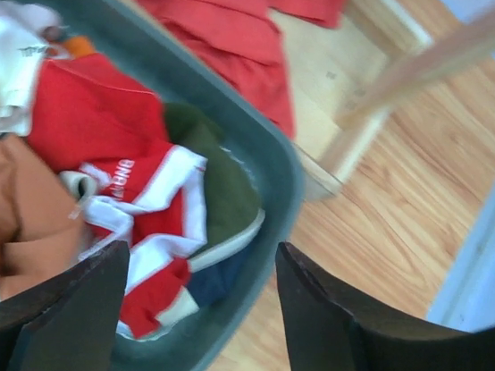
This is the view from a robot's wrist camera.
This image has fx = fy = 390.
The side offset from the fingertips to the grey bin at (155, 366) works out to 45 mm left.
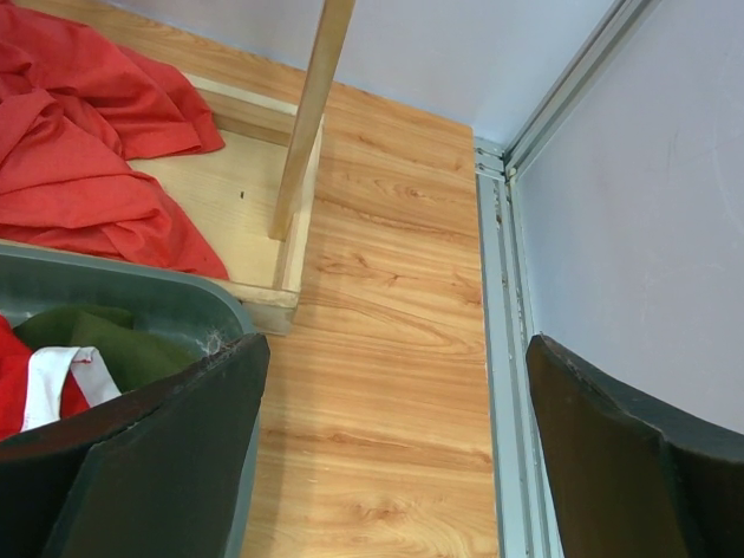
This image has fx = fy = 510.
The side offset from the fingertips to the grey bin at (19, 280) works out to 277 mm left.
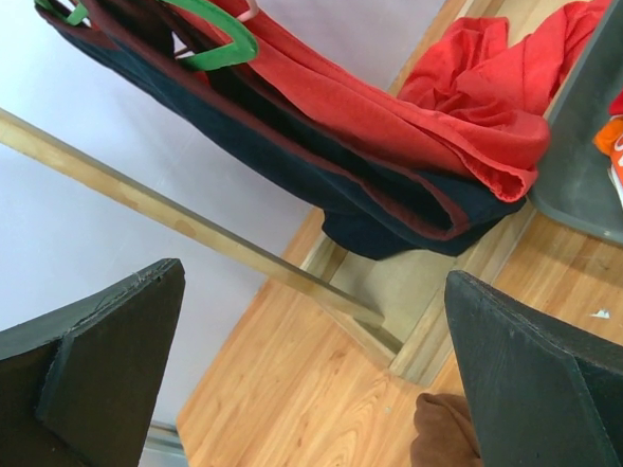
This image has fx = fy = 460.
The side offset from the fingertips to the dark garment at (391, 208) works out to 54 mm right.
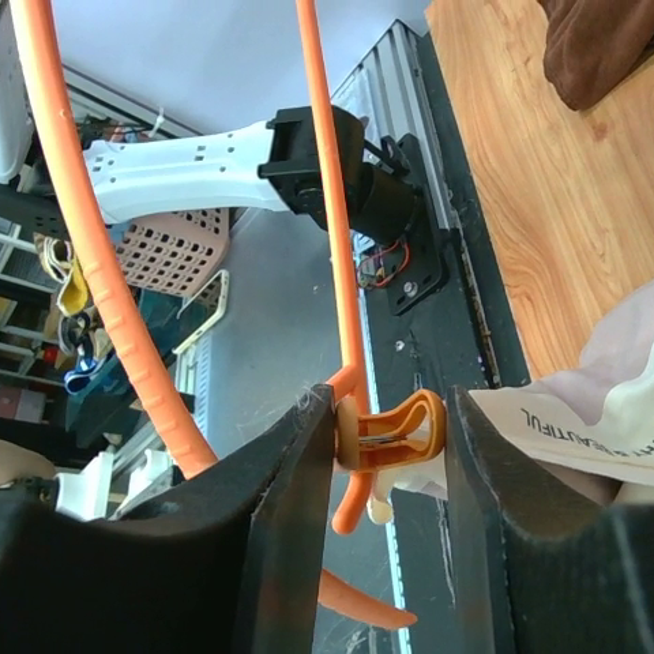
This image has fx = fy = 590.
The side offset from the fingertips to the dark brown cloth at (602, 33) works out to 137 mm right.
